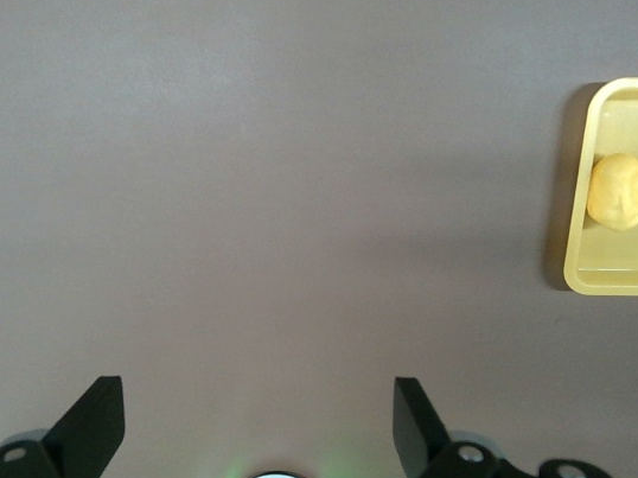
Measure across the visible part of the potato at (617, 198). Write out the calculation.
Actual size ~ 9.0 cm
Opposite edges: (617, 153), (617, 230)
Size in the image = 230 - 153 = 77 px
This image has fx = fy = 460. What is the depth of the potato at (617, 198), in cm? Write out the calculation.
Distance = focal length * actual size / size in the image = 460 * 9.0 / 77 = 53.8 cm
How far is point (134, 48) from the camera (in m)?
0.563
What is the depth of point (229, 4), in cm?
54.4
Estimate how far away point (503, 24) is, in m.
0.529
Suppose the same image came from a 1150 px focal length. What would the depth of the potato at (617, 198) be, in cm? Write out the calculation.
Distance = focal length * actual size / size in the image = 1150 * 9.0 / 77 = 134.4 cm
